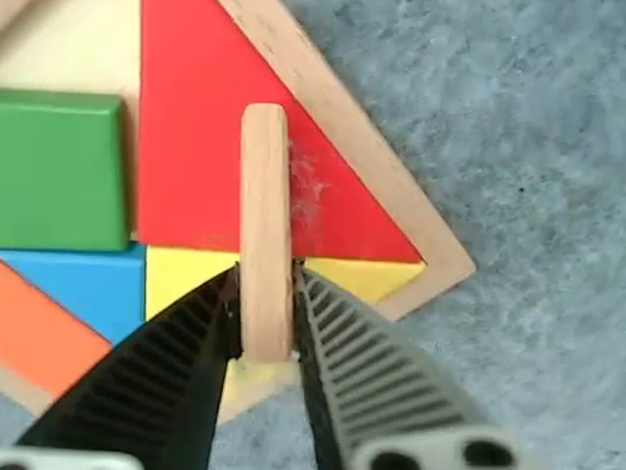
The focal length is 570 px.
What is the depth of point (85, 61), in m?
0.118
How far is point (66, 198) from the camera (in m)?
0.124
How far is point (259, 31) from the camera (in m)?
0.112
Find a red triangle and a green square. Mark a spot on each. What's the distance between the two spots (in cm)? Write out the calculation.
Red triangle: pixel (205, 72), depth: about 11.4 cm
Green square: pixel (37, 155), depth: about 11.9 cm
Gap in the image plane: about 3.9 cm
Depth gap = 11.9 - 11.4 = 0.5 cm
Straight-line distance = sqrt(gap in the image plane^2 + depth gap^2) = sqrt(3.9^2 + 0.5^2) = 3.9 cm
